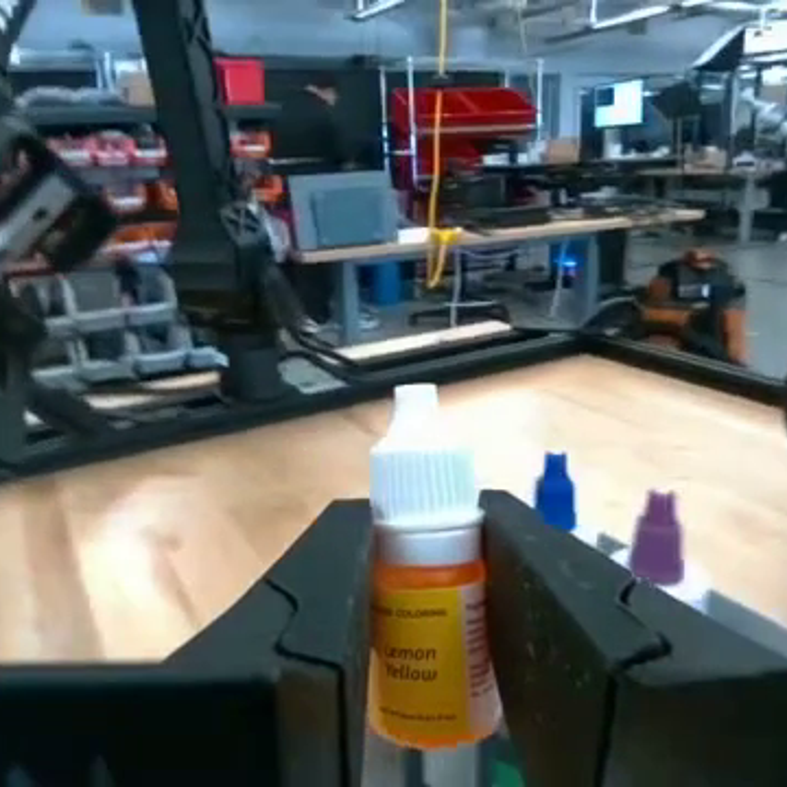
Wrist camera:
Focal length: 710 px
How far should the jaws open to grab the white cap at <427, 512>?

about 15 mm

Straight-line distance, the white cap at <427, 512> to the bottle at <436, 709>?

about 26 mm

